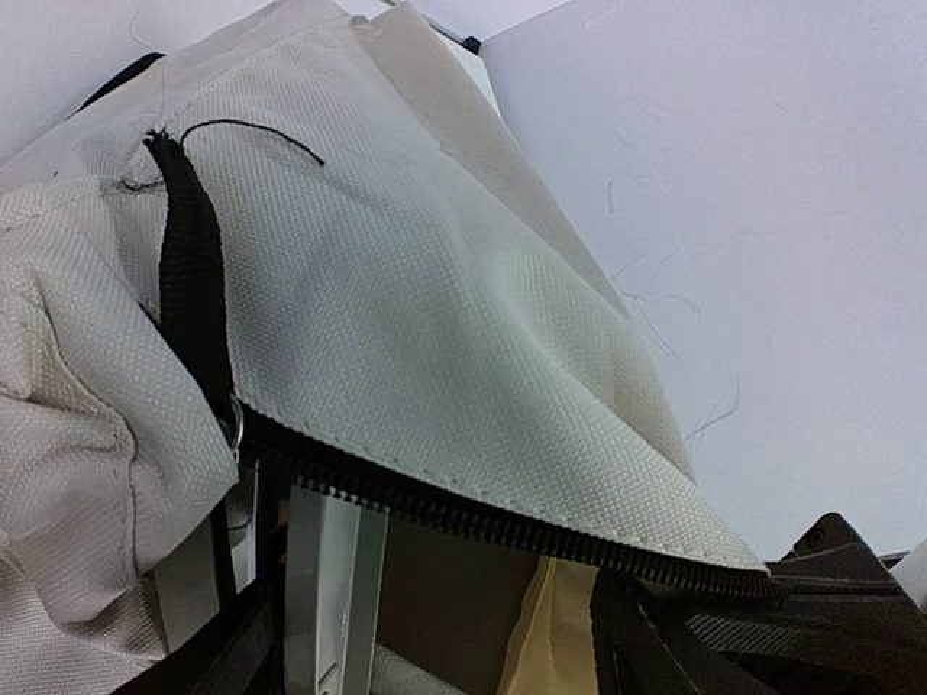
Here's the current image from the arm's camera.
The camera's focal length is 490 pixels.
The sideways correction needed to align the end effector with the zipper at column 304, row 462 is 21 millimetres to the left.
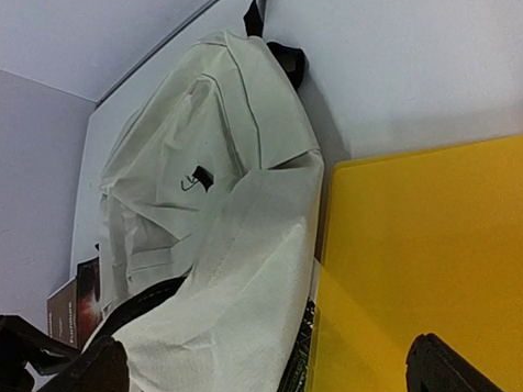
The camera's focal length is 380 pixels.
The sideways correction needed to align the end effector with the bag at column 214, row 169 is 57 millimetres to the left.
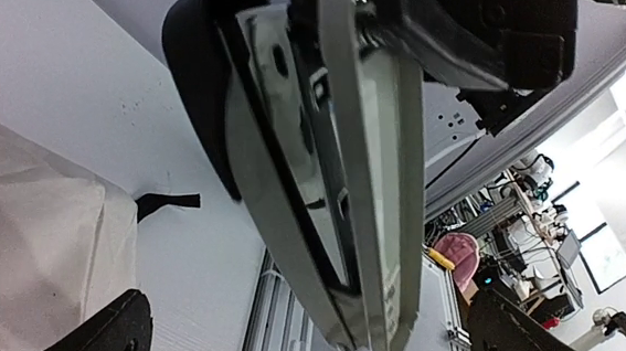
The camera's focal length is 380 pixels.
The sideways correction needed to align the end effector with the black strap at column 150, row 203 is 209 millimetres to the left.
